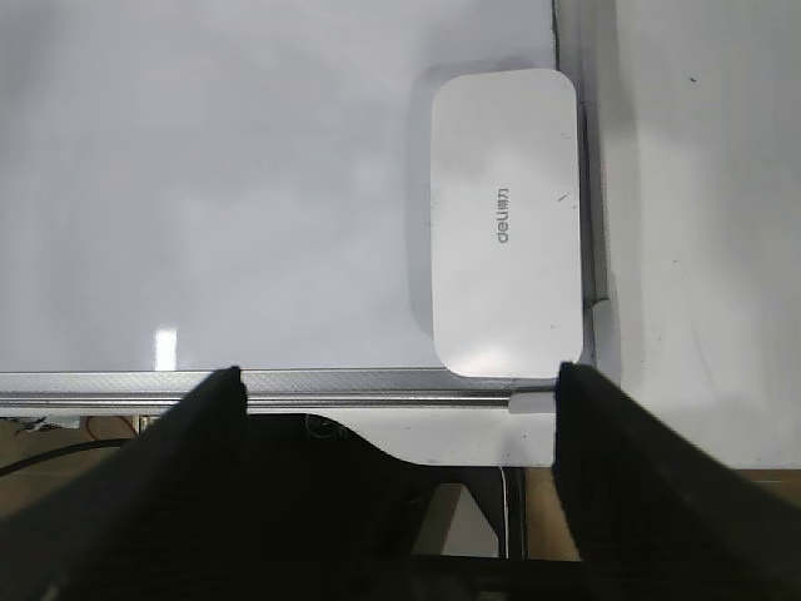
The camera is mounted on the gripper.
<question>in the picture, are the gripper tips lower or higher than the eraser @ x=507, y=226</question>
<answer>Lower</answer>
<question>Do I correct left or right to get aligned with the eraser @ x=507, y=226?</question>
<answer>Right</answer>
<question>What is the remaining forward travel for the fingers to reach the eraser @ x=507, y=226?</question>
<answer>Roughly 15 cm</answer>
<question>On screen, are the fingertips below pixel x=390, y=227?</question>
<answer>Yes</answer>
